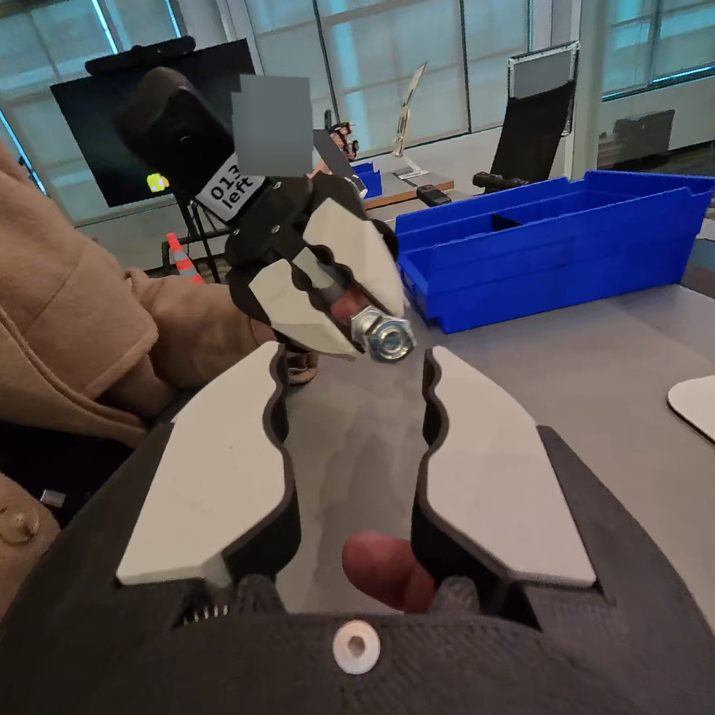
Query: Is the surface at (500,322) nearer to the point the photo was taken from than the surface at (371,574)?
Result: no
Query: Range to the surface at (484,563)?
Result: approximately 63 mm
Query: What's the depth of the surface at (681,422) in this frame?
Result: approximately 260 mm
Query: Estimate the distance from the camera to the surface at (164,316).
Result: approximately 380 mm
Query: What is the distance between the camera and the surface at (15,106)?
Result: approximately 4280 mm
